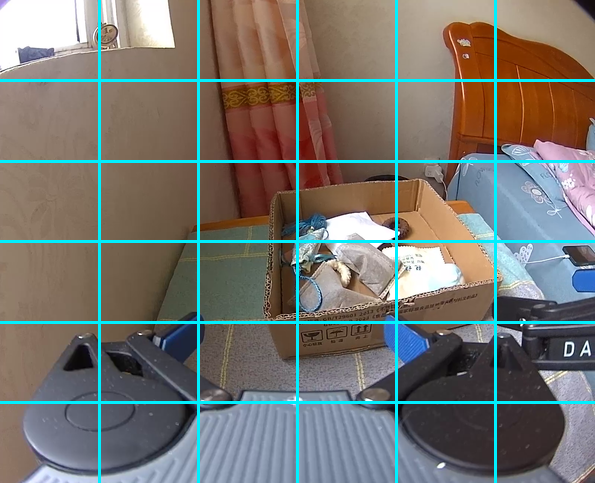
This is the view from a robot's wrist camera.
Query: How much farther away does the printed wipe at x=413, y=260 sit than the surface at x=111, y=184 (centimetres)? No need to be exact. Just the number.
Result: 6
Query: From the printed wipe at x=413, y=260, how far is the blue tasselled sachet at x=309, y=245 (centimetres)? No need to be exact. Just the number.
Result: 14
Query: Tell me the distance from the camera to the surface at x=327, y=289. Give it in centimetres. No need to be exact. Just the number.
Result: 30
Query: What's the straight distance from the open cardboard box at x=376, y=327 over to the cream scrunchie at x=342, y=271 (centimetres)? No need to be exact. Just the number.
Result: 10
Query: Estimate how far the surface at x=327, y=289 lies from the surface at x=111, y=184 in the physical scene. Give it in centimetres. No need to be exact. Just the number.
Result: 29
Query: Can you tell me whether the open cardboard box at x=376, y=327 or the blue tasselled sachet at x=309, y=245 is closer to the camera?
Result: open cardboard box
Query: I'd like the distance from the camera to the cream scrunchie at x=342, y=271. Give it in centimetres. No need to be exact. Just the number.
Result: 34
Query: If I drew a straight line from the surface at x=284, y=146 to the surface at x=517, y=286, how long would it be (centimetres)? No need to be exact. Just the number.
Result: 70
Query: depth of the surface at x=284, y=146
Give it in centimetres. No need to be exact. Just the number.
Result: 79
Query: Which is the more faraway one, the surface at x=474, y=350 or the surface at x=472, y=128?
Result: surface at x=472, y=128
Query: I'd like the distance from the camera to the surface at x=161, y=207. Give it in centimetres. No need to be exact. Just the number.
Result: 41
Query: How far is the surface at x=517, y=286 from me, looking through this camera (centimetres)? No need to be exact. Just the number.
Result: 30
